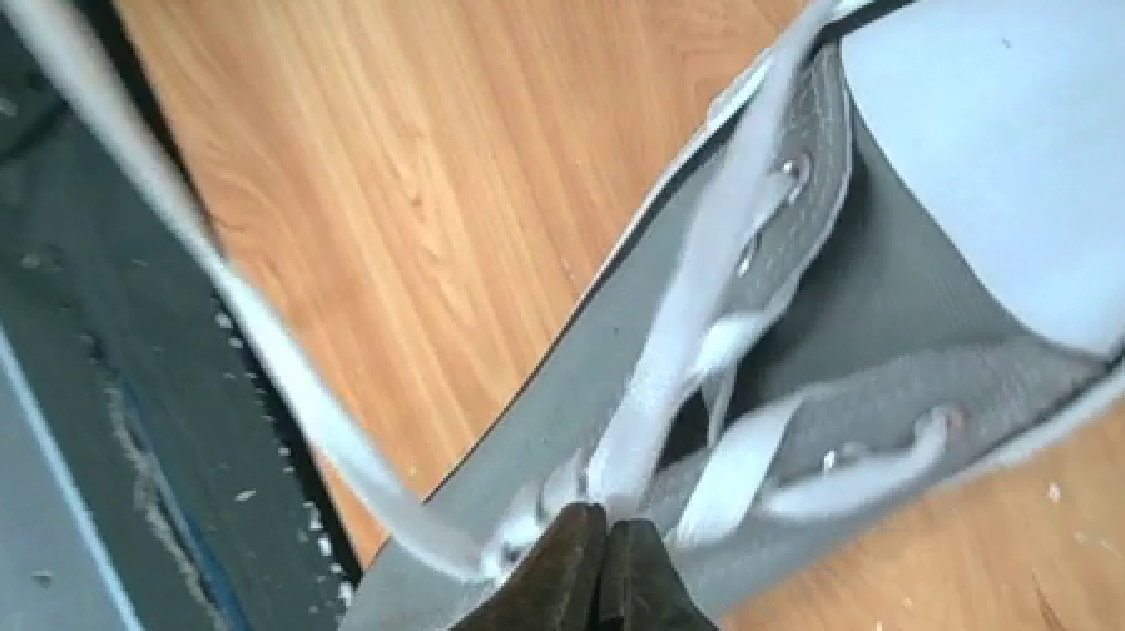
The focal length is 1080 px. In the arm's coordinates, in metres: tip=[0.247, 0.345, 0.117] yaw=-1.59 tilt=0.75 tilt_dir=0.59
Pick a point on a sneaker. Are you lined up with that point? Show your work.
Sneaker: pixel (960, 219)
Where the gripper would land, going straight down: (735, 443)
Error right in the image ≈ 0.032 m
Error up in the image ≈ 0.039 m
Image right, in the arm's axes = (cos(yaw), sin(yaw)) = (cos(-1.59), sin(-1.59)) = (-0.019, -1.000)
Image up, in the arm's axes = (-sin(yaw), cos(yaw)) = (1.000, -0.019)
Move = error right × image right + error up × image up = 0.032 × (-0.019, -1.000) + 0.039 × (1.000, -0.019) = (0.038, -0.033) m
New position = tip + move = (0.247, 0.345) + (0.038, -0.033) = (0.285, 0.312) m
Length of the move = √(0.038² + (-0.033)²) = 0.050 m
Lined up (within 0.02 m)? 0.050 ≥ 0.02, so no
